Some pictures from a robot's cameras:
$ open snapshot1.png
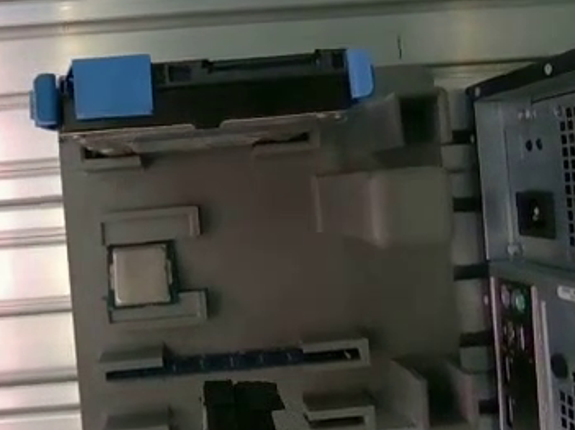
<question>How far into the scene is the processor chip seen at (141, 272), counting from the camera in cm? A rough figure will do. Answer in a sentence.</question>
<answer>The processor chip seen at (141, 272) is at a depth of 35cm.</answer>
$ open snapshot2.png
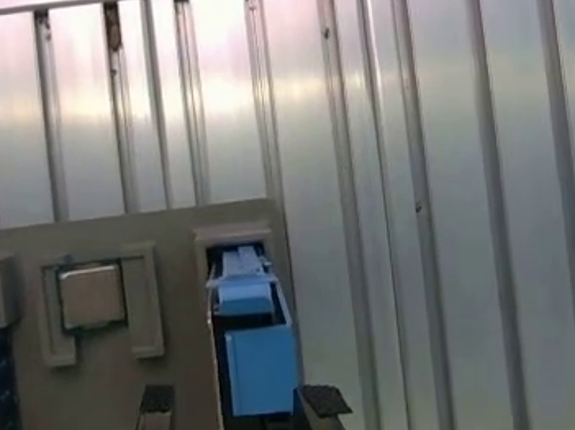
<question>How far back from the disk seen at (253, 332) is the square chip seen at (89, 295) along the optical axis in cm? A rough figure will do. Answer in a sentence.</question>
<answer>The front-to-back separation from the disk seen at (253, 332) back to the square chip seen at (89, 295) is 13cm.</answer>
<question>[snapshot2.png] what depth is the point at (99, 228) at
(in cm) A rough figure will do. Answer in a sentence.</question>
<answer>Seen from the camera, the point at (99, 228) lies at a depth of 35cm.</answer>
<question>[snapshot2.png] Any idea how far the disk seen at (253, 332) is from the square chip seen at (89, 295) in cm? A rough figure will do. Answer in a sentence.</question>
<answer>Going straight from the disk seen at (253, 332) to the square chip seen at (89, 295) covers 16cm.</answer>
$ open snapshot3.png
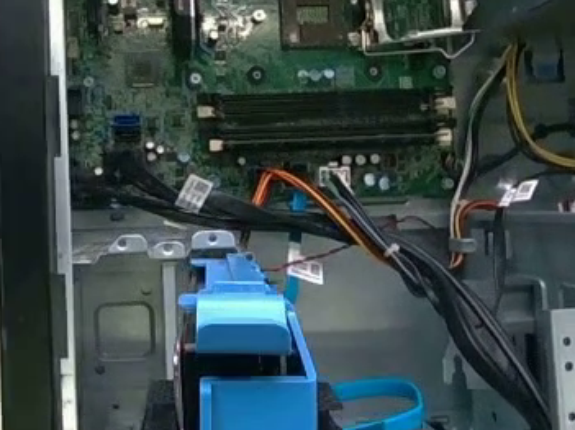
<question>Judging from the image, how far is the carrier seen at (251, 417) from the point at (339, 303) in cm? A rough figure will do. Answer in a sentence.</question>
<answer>Measured in 3D, the distance from the carrier seen at (251, 417) to the point at (339, 303) is 32cm.</answer>
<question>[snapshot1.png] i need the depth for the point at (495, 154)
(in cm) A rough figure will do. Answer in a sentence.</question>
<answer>From where the picture was taken, the point at (495, 154) is about 39cm away.</answer>
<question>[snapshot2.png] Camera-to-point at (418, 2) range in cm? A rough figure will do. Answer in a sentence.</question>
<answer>The point at (418, 2) is at a depth of 37cm.</answer>
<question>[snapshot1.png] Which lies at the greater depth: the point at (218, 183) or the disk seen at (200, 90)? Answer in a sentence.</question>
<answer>For the point at (218, 183) versus the disk seen at (200, 90), the deeper object is the point at (218, 183).</answer>
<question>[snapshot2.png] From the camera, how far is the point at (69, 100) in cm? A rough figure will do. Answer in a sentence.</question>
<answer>The distance between the camera and the point at (69, 100) comes out to 35cm.</answer>
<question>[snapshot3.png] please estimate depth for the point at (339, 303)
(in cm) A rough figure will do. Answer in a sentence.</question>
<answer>The scene depth at the point at (339, 303) is 44cm.</answer>
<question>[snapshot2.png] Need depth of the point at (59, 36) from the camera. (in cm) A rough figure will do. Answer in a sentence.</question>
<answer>Along the camera's viewing axis, the point at (59, 36) is 35cm out.</answer>
